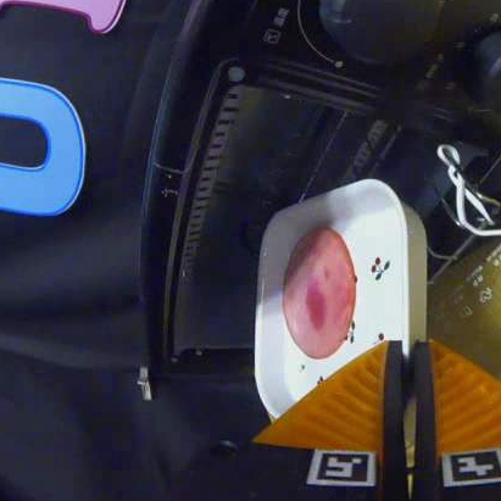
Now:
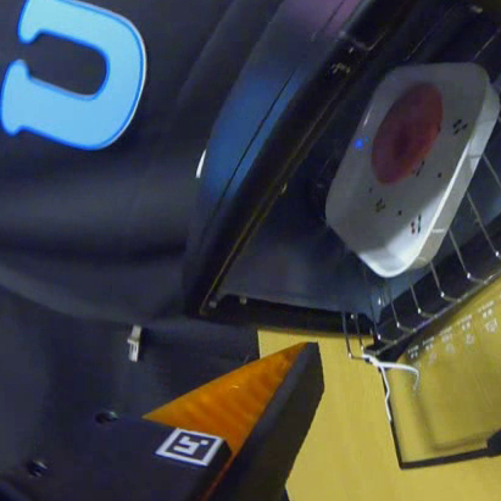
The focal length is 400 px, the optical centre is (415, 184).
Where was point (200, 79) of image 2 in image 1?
[135, 130]
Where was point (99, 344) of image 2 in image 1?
[114, 390]
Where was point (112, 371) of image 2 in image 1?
[133, 413]
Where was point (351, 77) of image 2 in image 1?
[183, 194]
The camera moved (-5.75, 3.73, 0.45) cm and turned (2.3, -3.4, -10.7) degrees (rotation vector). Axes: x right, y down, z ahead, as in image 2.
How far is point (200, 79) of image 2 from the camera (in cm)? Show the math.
Match in image 1: (135, 130)
Lens distortion: too large to triangulate
Estimated depth ≈ 60.7 cm
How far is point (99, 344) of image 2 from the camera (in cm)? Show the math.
Match in image 1: (114, 390)
Lens distortion: too large to triangulate
Estimated depth ≈ 65.4 cm
